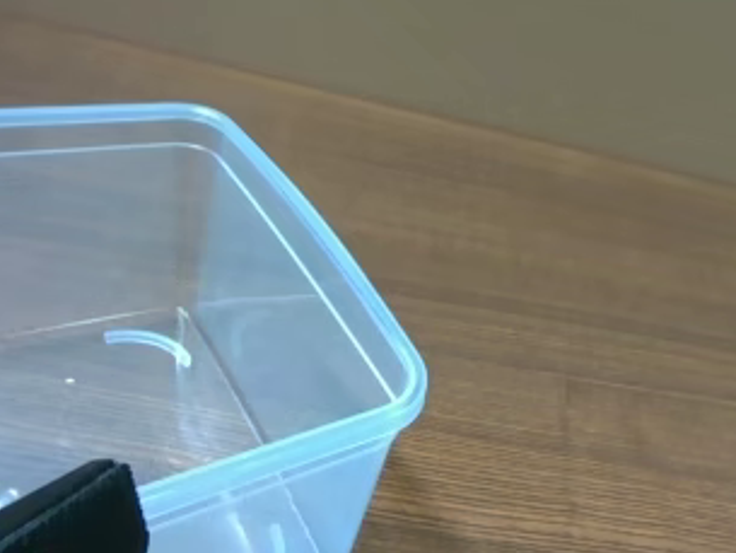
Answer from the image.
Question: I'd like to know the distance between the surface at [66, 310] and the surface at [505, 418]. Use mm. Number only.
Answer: 192

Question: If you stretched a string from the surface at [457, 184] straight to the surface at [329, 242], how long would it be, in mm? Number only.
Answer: 285

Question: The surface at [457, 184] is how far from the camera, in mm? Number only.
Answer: 520

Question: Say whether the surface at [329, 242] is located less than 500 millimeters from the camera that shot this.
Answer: Yep.

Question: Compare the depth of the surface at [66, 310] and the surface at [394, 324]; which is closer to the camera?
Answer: surface at [394, 324]

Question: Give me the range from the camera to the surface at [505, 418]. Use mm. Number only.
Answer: 348

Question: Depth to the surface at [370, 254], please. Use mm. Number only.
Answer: 438

